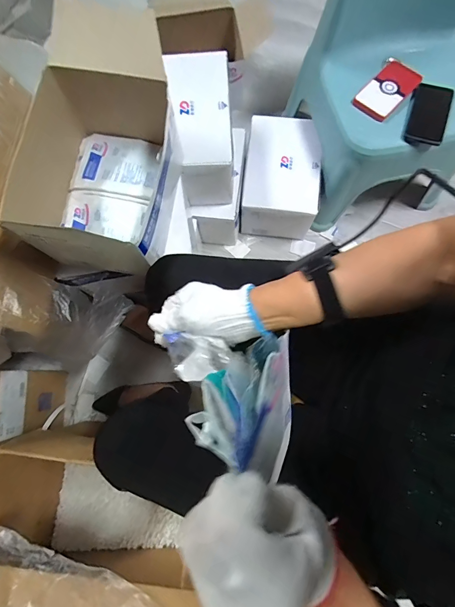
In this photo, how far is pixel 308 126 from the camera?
909mm

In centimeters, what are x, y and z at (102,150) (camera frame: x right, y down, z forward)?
(-24.0, -29.3, 65.2)

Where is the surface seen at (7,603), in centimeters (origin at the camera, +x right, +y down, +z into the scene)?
(-29.9, 40.7, 46.2)

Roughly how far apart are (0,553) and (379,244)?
2.200 ft

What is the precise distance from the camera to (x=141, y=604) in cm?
45.0

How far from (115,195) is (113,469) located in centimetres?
45.7

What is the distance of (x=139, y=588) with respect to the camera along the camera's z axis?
467 mm

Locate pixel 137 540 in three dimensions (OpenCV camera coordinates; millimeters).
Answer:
(-214, 565, 811)

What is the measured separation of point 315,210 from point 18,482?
0.945m

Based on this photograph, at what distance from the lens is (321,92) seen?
90.2cm

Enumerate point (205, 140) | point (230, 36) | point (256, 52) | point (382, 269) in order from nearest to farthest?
1. point (382, 269)
2. point (205, 140)
3. point (230, 36)
4. point (256, 52)

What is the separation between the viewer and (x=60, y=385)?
0.905 metres

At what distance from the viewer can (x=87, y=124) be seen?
649 mm

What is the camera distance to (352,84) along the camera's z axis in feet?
2.911

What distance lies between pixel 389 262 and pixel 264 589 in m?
0.285

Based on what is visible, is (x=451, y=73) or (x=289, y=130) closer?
(x=289, y=130)

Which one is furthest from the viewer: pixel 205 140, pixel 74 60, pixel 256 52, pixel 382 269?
pixel 256 52

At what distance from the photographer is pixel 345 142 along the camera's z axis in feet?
2.567

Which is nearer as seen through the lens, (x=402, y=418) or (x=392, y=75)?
(x=402, y=418)

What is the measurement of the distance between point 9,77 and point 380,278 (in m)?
0.611

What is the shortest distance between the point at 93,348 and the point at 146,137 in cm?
42.7

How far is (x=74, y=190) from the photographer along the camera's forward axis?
2.050 ft

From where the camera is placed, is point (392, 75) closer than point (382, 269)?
No
